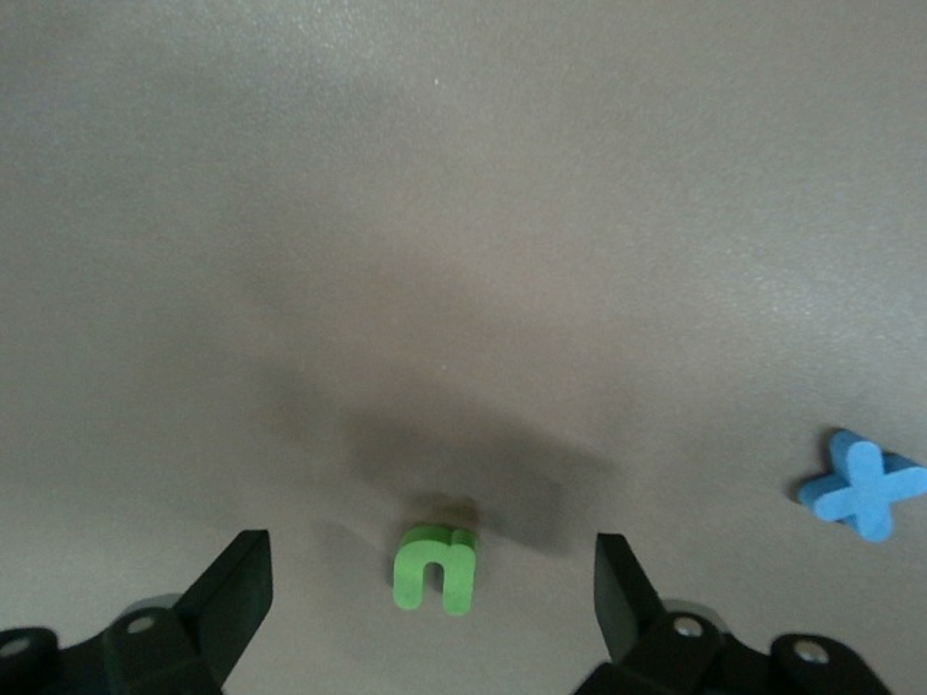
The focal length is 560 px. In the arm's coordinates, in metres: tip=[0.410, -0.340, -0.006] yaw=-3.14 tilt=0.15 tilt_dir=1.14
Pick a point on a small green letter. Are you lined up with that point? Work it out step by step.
Small green letter: pixel (442, 546)
Going straight down, the gripper lands at: (432, 565)
Gap right in the image ≈ 0.003 m
Gap up in the image ≈ 0.009 m
Image right, in the arm's axes = (cos(yaw), sin(yaw)) = (cos(-3.14), sin(-3.14)) = (-1.000, -0.002)
Image up, in the arm's axes = (-sin(yaw), cos(yaw)) = (0.002, -1.000)
Move = gap right · image right + gap up · image up = 0.003 · (-1.000, -0.002) + 0.009 · (0.002, -1.000) = (-0.003, -0.009) m
New position = tip + move = (0.410, -0.340) + (-0.003, -0.009) = (0.407, -0.349) m
Length of the move = √((-0.003)² + (-0.009)²) = 0.009 m
Lined up (within 0.02 m)? 0.009 < 0.02, so yes
